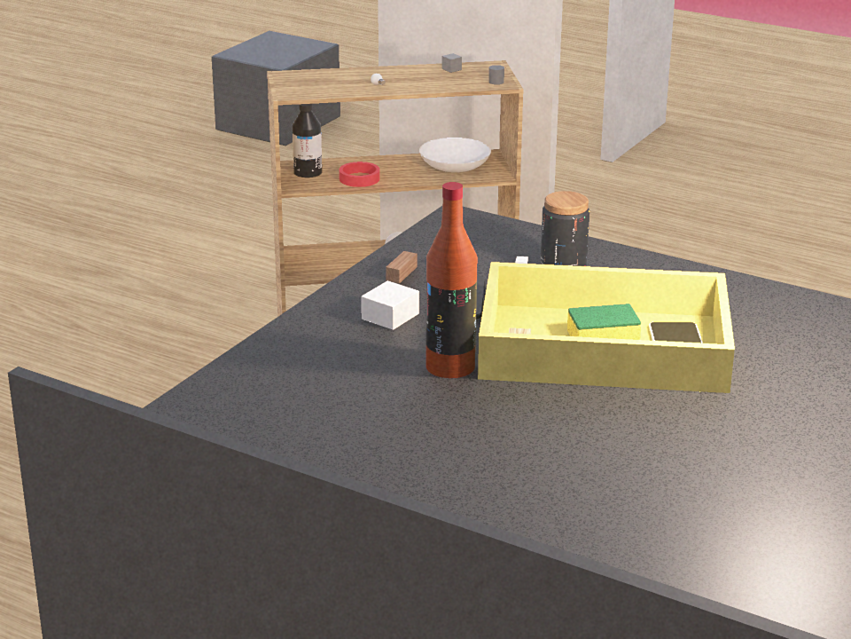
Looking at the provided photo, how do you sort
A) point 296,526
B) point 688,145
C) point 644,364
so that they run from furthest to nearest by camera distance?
point 688,145 → point 644,364 → point 296,526

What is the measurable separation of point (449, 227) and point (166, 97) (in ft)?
12.878

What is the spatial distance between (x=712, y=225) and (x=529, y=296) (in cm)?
252.2

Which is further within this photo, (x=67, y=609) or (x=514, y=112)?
(x=514, y=112)

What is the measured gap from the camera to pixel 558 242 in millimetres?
2743

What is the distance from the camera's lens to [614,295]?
2.661 m

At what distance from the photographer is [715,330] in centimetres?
258.9

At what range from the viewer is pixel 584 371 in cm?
245.1

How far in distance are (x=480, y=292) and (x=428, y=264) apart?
32.1 centimetres

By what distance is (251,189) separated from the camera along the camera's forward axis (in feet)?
17.476

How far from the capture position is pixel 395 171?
372.2cm

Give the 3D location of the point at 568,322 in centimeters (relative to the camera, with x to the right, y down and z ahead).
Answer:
(22.9, 0.5, 259.6)

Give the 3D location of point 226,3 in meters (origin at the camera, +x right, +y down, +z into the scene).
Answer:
(-0.883, -1.403, 7.210)

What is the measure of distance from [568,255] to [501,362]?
0.363 meters

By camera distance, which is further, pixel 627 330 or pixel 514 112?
pixel 514 112

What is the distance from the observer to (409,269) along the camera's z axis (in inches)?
110.26

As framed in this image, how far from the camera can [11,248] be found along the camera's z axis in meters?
4.911
